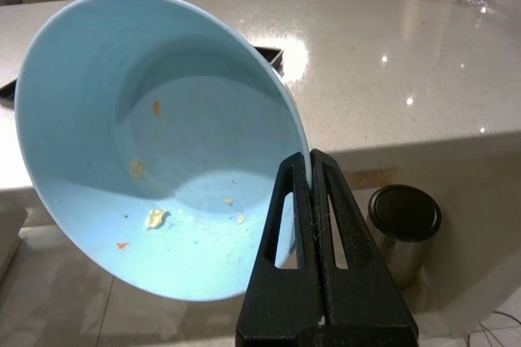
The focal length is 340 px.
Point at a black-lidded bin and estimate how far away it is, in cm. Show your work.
Pixel: (403, 210)
Endpoints: (389, 186), (424, 261)
Span in pixels = √((424 - 389)² + (261 - 186)²) = 83 px
Actual span ≈ 24.5 cm
Distance from the camera = focal length × actual span / span in pixels = 340 × 24.5 / 83 = 100.4 cm
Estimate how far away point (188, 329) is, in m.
1.08
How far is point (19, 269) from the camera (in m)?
1.26
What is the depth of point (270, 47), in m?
0.56
